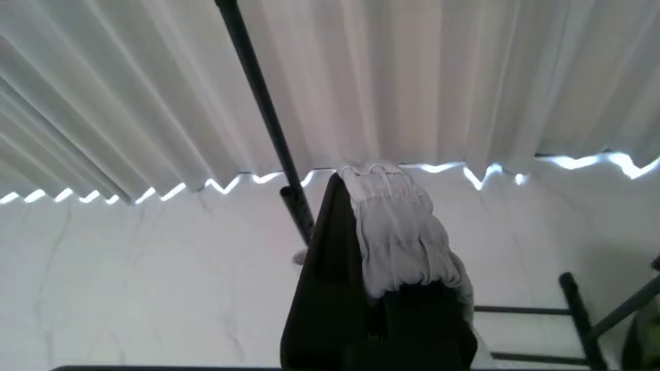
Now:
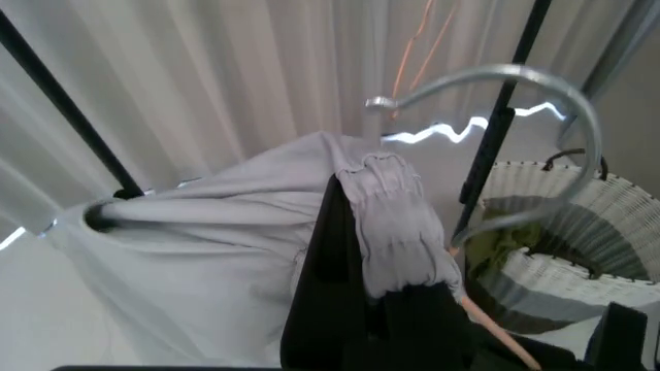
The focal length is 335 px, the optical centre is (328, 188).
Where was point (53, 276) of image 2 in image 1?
[199, 231]
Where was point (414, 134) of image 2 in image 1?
[575, 159]
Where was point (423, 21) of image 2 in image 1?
[635, 26]
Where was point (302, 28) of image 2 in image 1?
[474, 29]
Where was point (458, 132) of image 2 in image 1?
[639, 166]
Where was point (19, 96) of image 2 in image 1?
[203, 76]
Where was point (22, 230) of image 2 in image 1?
[183, 186]
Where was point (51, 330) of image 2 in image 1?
[193, 276]
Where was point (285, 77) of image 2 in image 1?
[440, 80]
